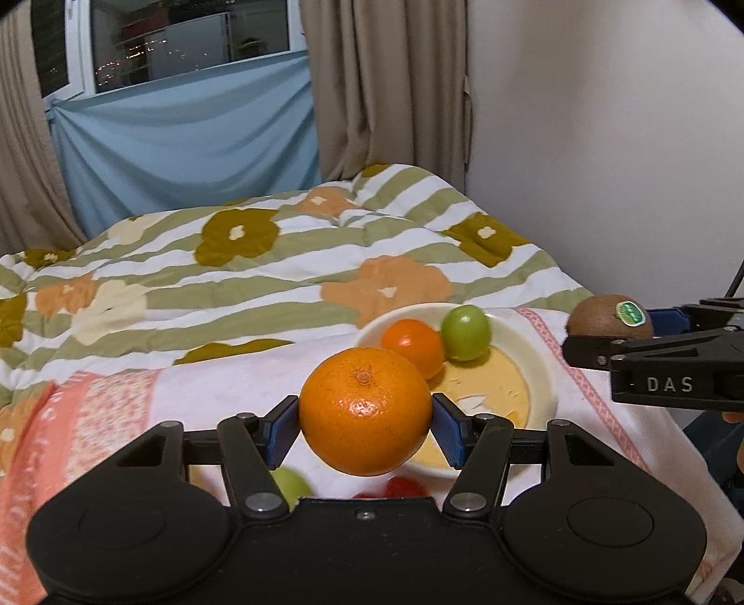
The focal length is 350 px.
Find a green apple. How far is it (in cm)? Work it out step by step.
Location: (466, 333)
Endpoints: (458, 306), (474, 360)
Size in the image = sqrt((474 - 458)^2 + (360 - 306)^2) = 56 px
Physical size ≈ 5.6 cm
Depth = focal length * physical size / size in the image = 350 * 5.6 / 56 = 35.0 cm
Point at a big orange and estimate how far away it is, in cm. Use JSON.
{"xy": [364, 412], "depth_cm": 12.3}
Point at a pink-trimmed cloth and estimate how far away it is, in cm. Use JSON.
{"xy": [223, 386], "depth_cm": 33.4}
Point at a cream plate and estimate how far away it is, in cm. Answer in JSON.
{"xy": [542, 373], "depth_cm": 30.1}
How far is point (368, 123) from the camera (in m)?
1.076
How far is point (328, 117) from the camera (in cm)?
110.2
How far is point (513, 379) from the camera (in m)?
0.323
